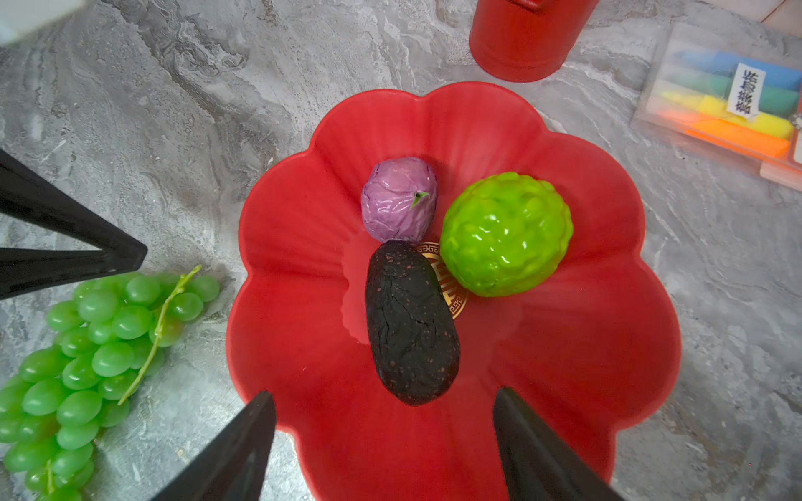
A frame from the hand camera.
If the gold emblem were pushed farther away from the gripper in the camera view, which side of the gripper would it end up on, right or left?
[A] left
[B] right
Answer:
B
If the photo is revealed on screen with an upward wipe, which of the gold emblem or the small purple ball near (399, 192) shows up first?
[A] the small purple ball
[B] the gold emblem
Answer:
B
